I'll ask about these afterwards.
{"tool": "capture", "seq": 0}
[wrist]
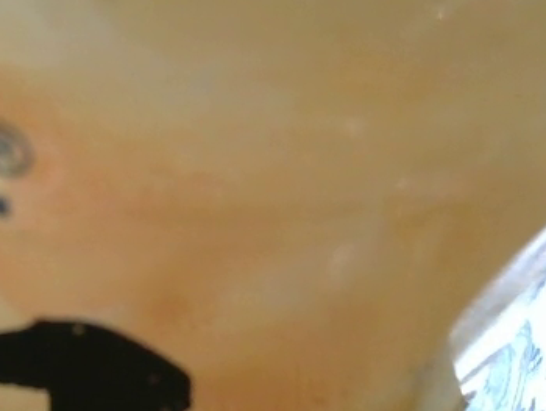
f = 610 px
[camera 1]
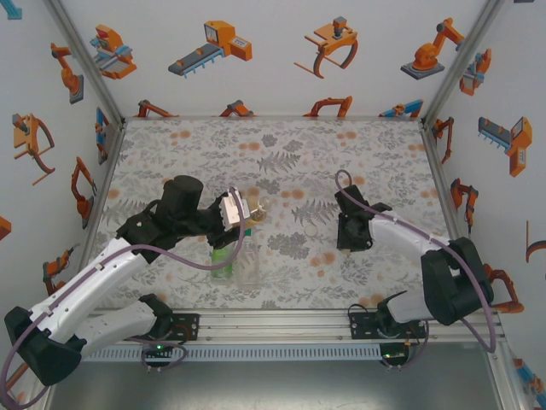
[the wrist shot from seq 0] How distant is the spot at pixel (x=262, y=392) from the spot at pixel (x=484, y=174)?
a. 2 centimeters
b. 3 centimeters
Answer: b.
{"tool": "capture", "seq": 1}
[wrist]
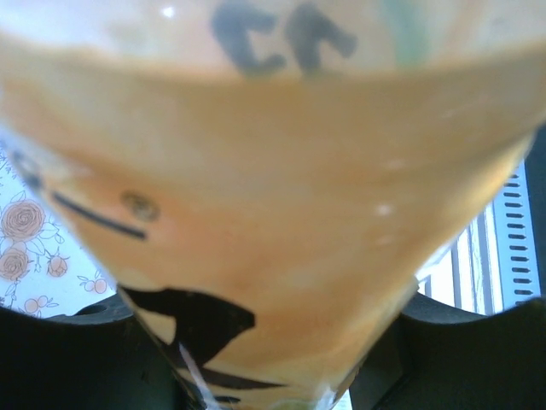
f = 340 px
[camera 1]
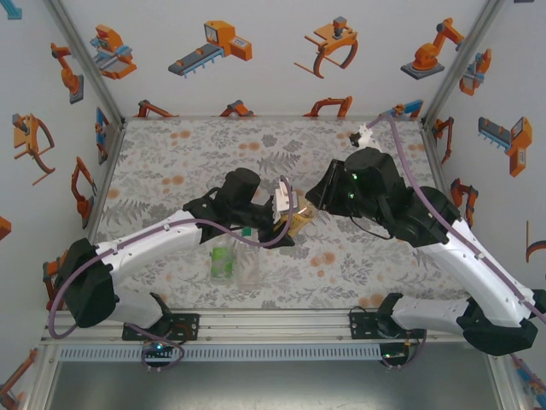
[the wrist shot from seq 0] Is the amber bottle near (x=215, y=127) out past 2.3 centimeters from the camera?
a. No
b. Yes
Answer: b.
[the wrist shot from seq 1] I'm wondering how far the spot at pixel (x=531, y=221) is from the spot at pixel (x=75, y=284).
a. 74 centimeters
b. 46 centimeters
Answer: b.
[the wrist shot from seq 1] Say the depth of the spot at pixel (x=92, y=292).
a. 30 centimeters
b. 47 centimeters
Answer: a.
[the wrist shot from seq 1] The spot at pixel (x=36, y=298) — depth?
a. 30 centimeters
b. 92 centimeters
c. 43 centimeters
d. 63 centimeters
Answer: a.
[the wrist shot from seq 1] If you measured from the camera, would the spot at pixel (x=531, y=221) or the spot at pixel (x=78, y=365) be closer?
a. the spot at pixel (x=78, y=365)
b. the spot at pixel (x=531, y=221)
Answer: a.
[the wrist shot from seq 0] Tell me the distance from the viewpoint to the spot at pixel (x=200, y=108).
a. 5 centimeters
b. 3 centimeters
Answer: a.
